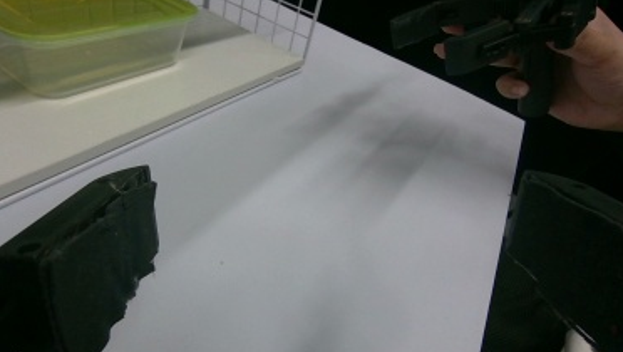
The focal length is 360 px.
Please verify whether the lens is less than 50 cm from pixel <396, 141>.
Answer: Yep
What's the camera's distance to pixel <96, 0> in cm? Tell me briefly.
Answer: Estimated at 31.8 cm.
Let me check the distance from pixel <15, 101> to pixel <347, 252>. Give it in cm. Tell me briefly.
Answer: Somewhere around 24.2 cm.
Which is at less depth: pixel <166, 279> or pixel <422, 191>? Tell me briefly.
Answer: Pixel <166, 279>, it seems.
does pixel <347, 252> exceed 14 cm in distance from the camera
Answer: Yep
